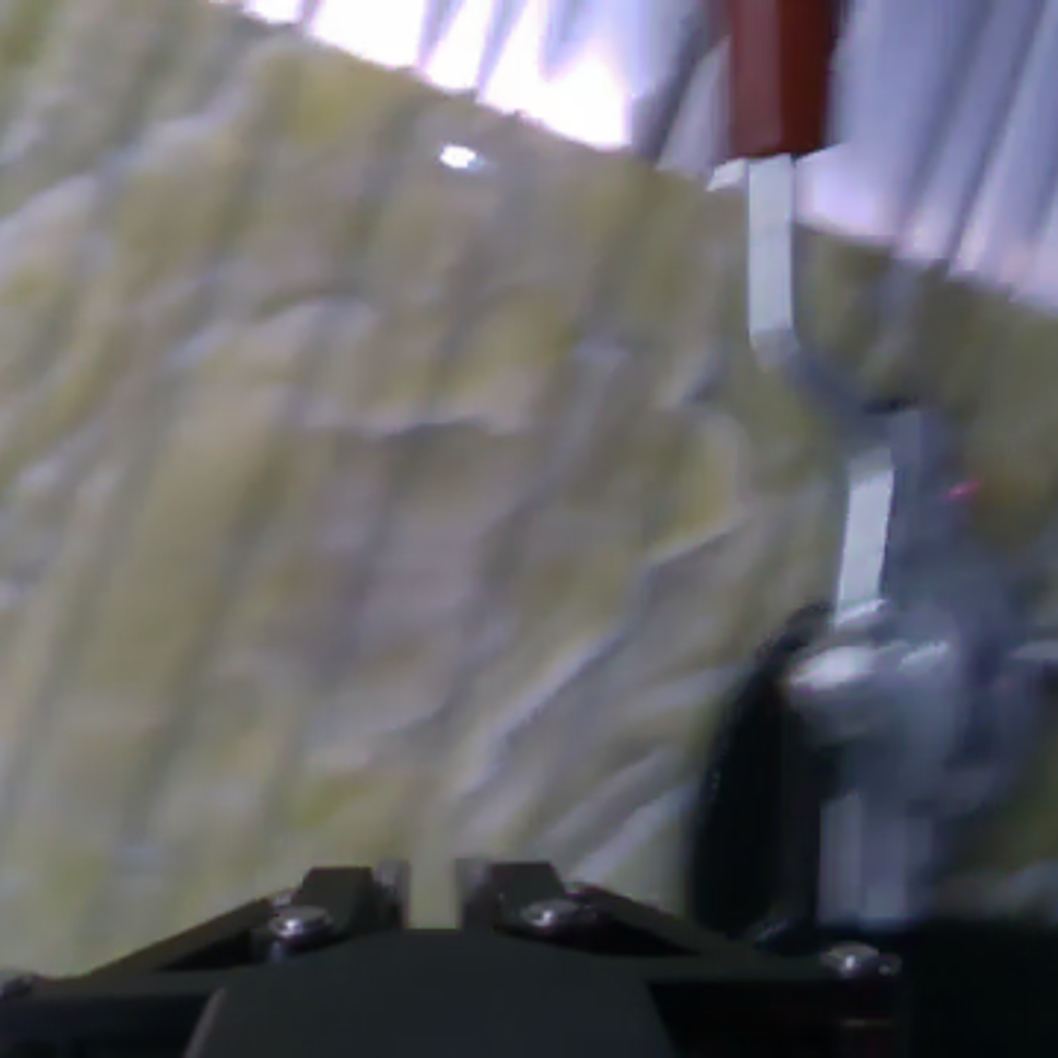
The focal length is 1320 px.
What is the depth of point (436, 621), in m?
0.42
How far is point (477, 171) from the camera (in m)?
0.42
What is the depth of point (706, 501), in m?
0.42
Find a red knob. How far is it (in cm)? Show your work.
Position in the image: (780, 72)
Edge pixels: (730, 79), (830, 79)
Apparent span = 830 − 730 = 100 px
True span ≈ 2.4 cm
Depth = focal length × true span / apparent span = 1320 × 2.4 / 100 = 31.7 cm
